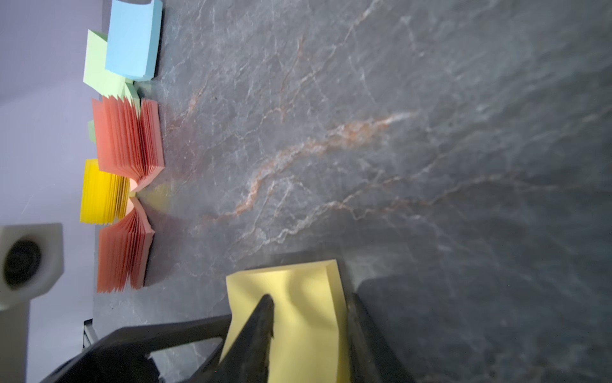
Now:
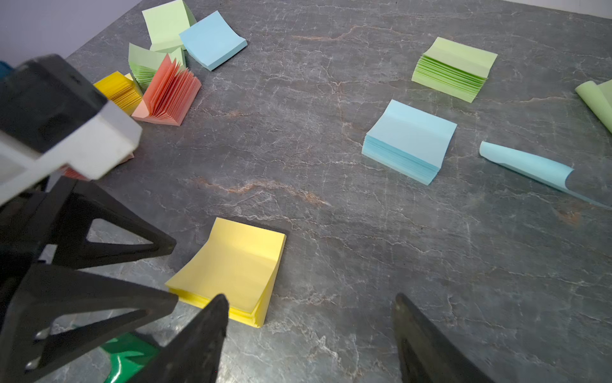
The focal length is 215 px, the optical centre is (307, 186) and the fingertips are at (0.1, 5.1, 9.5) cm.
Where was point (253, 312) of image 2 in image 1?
out of view
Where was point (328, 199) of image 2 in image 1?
[395, 107]
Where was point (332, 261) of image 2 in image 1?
[502, 248]
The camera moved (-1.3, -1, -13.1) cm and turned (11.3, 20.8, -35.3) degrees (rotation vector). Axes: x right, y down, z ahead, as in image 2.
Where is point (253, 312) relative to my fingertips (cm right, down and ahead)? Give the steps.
Match in image 1: out of view, so can't triangulate
Depth by eye ≈ 16.4 cm
Right of the camera ≈ -4.1 cm
Down from the camera ≈ 9.0 cm
Offset = (right, down, depth) - fingertips = (-4.1, 9.0, 16.4) - (0.1, 5.1, 9.5) = (-4.2, 3.9, 6.9) cm
Between the fingers? no
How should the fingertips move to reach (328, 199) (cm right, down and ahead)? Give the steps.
Match in image 1: (395, 107)
Lens distortion: small
Without the rotation = (395, 107) rotated by (-11.3, -20.8, 35.3) degrees = (329, 190)
Parallax in y = 190 - 199 = -9 px, too small to triangulate
Depth by eye ≈ 23.1 cm
Right of the camera = (x - centre x) · depth / focal length = (328 - 307) · 23.1 / 215 = 2.3 cm
Down from the camera = (y - centre y) · depth / focal length = (199 - 186) · 23.1 / 215 = 1.4 cm
Offset = (right, down, depth) - fingertips = (2.3, 1.4, 23.1) - (0.1, 5.1, 9.5) = (2.2, -3.7, 13.6) cm
Between the fingers? no
